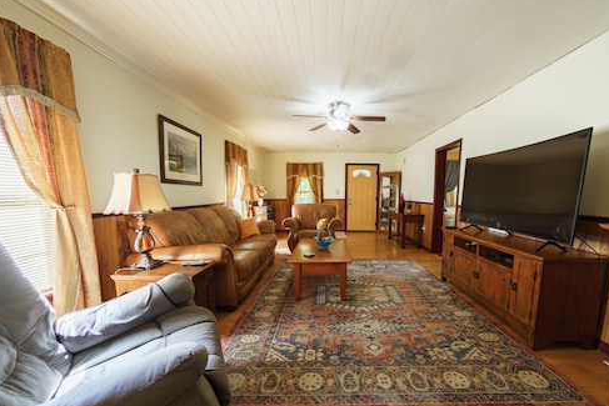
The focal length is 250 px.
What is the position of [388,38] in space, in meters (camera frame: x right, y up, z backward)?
(0.67, 1.23, -1.94)

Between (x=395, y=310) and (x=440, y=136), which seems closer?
(x=395, y=310)

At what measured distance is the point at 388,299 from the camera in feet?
8.05

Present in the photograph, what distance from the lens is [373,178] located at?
263 inches

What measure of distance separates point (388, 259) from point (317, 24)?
3.27 m

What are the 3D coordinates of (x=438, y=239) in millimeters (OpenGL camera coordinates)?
(2487, -682, -4235)

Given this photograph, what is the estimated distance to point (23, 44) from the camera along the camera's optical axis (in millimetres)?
1793

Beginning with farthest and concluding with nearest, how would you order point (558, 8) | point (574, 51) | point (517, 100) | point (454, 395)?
point (517, 100)
point (574, 51)
point (558, 8)
point (454, 395)

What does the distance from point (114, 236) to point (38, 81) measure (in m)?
1.15

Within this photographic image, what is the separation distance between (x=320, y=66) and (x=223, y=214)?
2.39 metres

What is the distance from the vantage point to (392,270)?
3.33m

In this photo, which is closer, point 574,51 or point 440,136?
point 574,51

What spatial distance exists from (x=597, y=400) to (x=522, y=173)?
166cm

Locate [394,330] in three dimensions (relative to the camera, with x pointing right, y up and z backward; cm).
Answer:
(76, -106, -190)

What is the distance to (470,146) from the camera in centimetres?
319

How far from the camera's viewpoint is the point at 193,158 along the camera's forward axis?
3.71 m

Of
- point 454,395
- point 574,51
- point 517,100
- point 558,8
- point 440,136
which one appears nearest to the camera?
point 454,395

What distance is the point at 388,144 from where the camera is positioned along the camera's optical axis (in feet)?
18.1

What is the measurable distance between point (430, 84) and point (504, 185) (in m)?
1.29

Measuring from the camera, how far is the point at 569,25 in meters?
1.59

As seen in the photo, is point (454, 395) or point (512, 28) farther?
point (512, 28)

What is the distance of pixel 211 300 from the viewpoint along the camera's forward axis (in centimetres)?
221

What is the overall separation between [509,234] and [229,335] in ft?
9.10
